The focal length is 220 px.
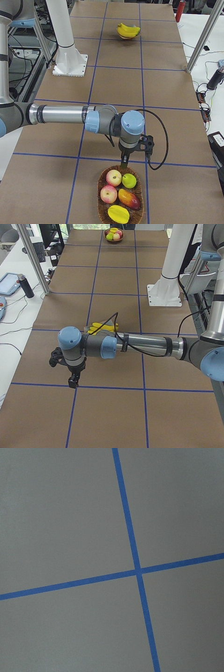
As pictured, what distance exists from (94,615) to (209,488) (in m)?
0.295

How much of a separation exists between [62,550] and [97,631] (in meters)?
0.154

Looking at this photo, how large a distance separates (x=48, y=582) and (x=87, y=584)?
0.070 metres

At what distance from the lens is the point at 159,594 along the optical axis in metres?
0.373

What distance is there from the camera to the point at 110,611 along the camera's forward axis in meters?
0.378

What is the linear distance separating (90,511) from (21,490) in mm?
132

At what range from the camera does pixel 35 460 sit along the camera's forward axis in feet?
1.281

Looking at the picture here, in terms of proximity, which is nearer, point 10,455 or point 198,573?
point 198,573

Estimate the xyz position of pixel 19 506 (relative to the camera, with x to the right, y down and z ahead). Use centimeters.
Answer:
(-16.7, -9.7, 39.1)

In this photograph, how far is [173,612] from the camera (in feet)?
1.216

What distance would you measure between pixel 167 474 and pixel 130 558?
160mm

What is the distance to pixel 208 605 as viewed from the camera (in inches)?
14.43

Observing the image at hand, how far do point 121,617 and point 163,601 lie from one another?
76 mm

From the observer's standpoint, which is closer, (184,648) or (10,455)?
(184,648)

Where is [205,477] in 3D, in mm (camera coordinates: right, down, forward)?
(160, -141, 370)

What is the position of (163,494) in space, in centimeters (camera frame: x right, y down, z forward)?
(8.8, -11.3, 37.4)

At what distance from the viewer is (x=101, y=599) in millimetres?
379

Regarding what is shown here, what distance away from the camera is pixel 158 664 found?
371 millimetres

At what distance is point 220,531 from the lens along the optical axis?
1.204ft

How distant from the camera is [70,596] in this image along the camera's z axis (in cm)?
38.3
